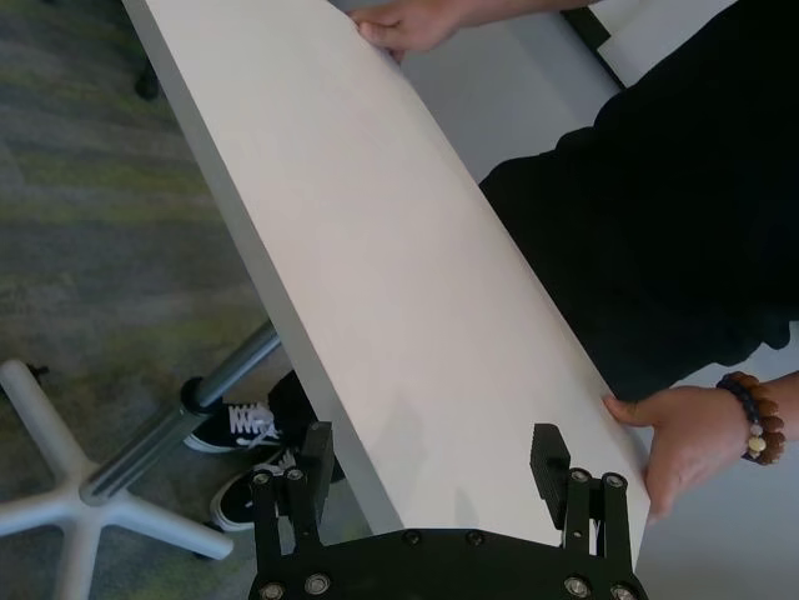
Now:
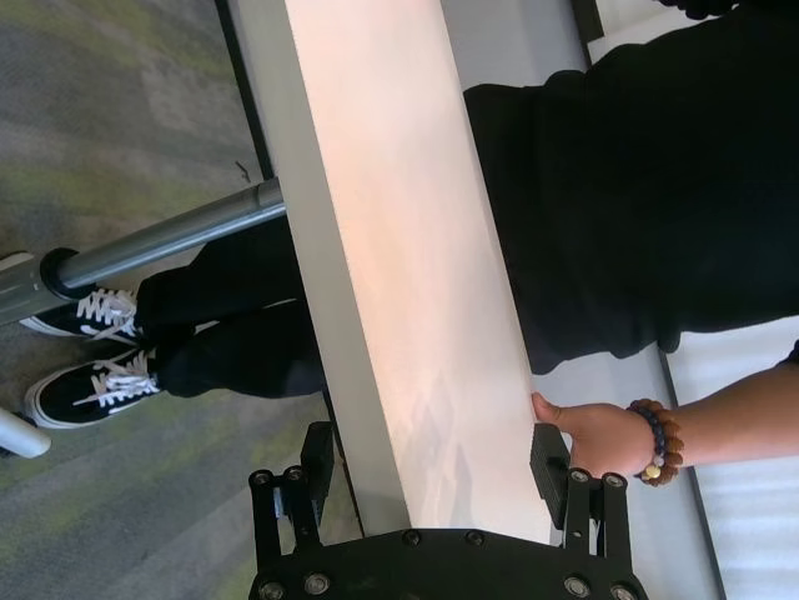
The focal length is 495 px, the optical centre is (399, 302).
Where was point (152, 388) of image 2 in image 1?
hidden
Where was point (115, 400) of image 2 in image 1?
hidden
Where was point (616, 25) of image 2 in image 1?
[618, 22]
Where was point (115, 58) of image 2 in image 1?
[211, 219]
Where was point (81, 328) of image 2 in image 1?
[237, 441]
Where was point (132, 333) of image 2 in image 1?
[276, 435]
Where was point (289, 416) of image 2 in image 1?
hidden
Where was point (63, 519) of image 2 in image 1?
out of view
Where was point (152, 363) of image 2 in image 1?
[298, 456]
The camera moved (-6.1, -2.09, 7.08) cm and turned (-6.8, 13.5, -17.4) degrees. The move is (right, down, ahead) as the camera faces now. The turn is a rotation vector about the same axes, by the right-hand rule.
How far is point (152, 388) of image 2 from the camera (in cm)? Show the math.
Match in image 1: hidden, so can't triangulate
Estimated depth ≈ 89.6 cm
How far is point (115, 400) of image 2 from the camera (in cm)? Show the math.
Match in image 1: hidden, so can't triangulate
Estimated depth ≈ 85.2 cm
